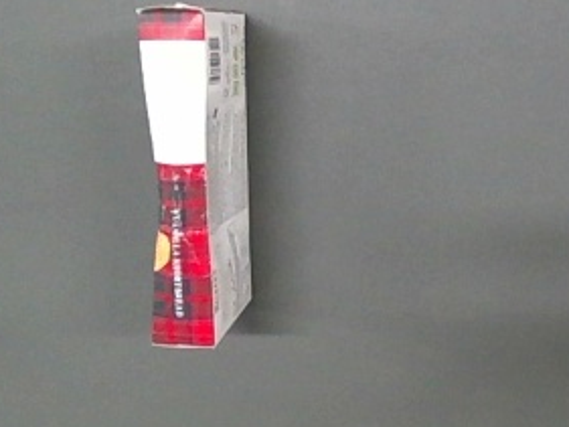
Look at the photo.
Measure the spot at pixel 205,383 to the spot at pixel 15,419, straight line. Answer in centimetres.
14.7 cm.
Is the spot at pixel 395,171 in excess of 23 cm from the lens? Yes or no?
Yes.
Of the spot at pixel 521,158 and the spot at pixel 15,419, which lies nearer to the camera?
The spot at pixel 521,158.
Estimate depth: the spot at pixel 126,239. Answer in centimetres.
58.3 cm.
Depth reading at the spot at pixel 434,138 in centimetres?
53.1 cm.
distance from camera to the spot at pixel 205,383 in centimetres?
60.1 cm.
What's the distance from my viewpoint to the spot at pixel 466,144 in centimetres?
52.7 cm.
